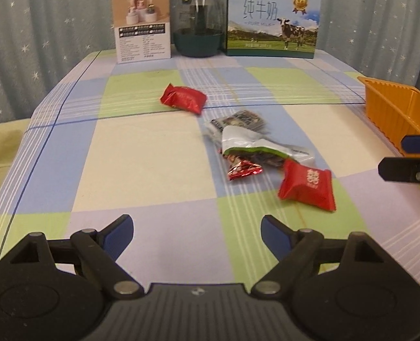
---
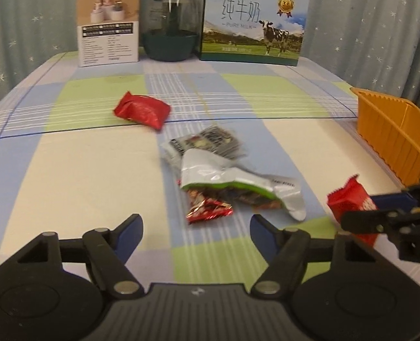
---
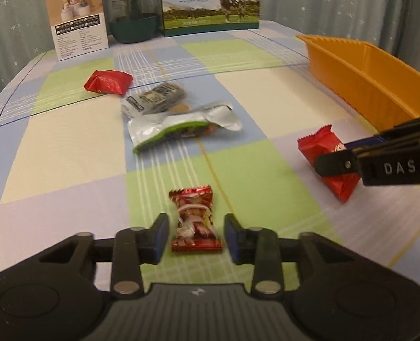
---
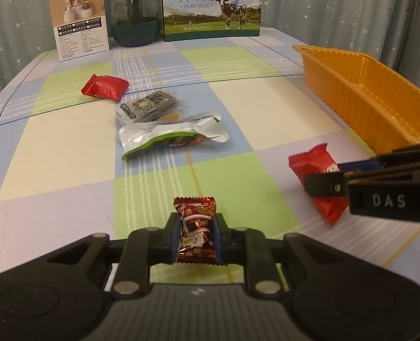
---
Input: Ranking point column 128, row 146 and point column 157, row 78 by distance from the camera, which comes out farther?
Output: point column 157, row 78
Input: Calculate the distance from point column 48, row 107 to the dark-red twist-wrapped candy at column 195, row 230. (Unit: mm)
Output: 330 millimeters
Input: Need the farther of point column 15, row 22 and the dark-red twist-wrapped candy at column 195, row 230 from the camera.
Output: point column 15, row 22
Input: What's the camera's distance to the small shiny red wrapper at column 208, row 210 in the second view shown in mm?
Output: 184 millimeters
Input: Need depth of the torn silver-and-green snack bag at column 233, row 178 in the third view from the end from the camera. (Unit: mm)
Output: 188 millimeters
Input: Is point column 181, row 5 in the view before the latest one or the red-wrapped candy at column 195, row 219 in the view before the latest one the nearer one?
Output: the red-wrapped candy at column 195, row 219 in the view before the latest one
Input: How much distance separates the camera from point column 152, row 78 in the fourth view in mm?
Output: 374 millimeters
